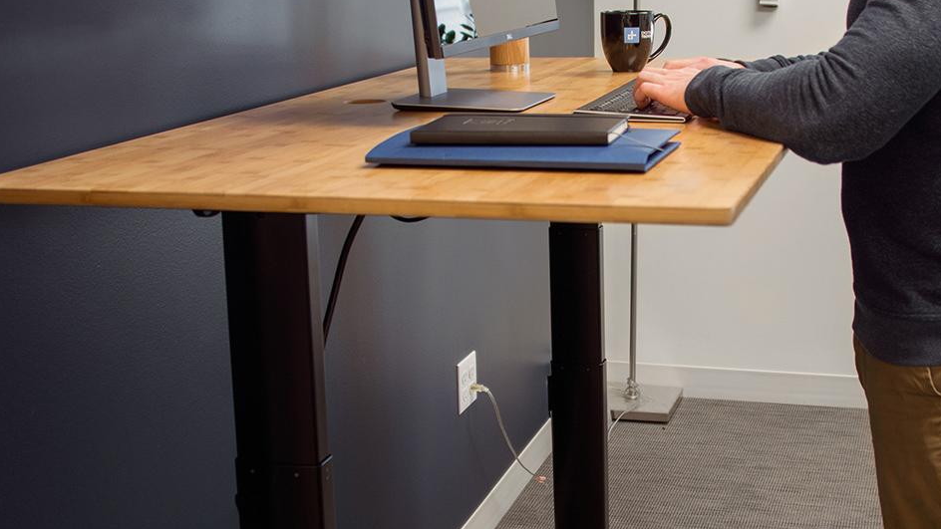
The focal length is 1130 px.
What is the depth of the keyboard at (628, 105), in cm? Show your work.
Edge pixels: (580, 106), (689, 119)
True span ≈ 14.3 cm
Span in the image = √((689 - 580)² + (119 - 106)²) = 110 px
Depth = focal length × true span / span in the image = 1130 × 14.3 / 110 = 146.9 cm
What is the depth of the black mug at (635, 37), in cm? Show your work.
Edge pixels: (601, 39), (669, 39)
True span ≈ 12.1 cm
Span in the image = 669 - 601 = 68 px
Depth = focal length × true span / span in the image = 1130 × 12.1 / 68 = 201.1 cm
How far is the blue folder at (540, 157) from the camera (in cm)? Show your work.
Edge pixels: (370, 151), (673, 149)
True span ≈ 29.6 cm
Span in the image = √((673 - 370)² + (151 - 149)²) = 303 px
Depth = focal length × true span / span in the image = 1130 × 29.6 / 303 = 110.4 cm
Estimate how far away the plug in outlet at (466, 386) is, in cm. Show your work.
Edge pixels: (473, 350), (462, 414)
True span ≈ 14.4 cm
Span in the image = √((473 - 462)² + (414 - 350)²) = 65 px
Depth = focal length × true span / span in the image = 1130 × 14.4 / 65 = 250.3 cm
